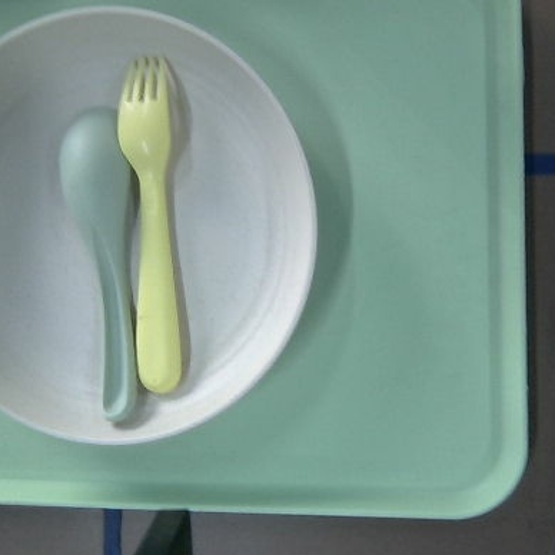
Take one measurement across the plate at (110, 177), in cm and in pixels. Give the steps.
True size ≈ 19.9 cm
Edge pixels: (110, 7), (110, 442)
Apparent size = 442 - 7 = 435 px
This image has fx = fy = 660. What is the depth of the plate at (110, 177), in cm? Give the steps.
Depth = focal length · true size / apparent size = 660 · 19.9 / 435 = 30.2 cm
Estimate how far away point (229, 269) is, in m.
0.320
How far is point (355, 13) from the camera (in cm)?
31.5
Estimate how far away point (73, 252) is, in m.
0.327
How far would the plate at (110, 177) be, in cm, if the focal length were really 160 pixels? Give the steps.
Depth = focal length · true size / apparent size = 160 · 19.9 / 435 = 7.3 cm
